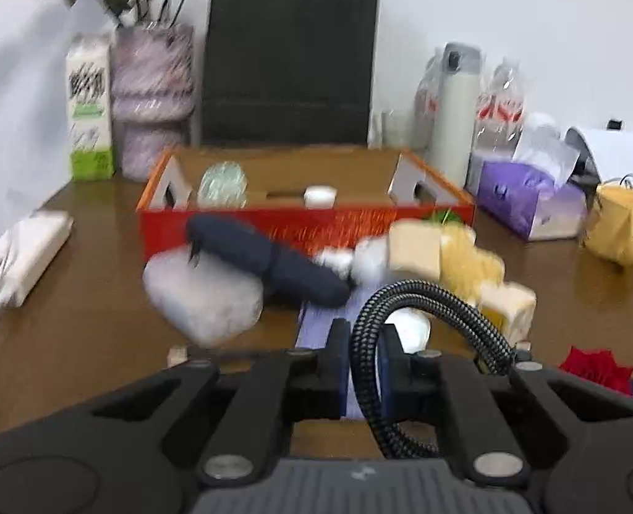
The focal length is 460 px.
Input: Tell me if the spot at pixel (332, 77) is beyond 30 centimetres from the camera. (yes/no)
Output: Yes
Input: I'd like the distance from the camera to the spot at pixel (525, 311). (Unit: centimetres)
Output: 32.8 centimetres
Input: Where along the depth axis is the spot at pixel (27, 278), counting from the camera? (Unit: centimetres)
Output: 36.5 centimetres
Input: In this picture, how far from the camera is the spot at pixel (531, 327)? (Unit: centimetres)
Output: 36.6 centimetres
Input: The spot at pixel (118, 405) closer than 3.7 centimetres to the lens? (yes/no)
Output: No
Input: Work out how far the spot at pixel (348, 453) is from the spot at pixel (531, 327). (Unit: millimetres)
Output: 209 millimetres
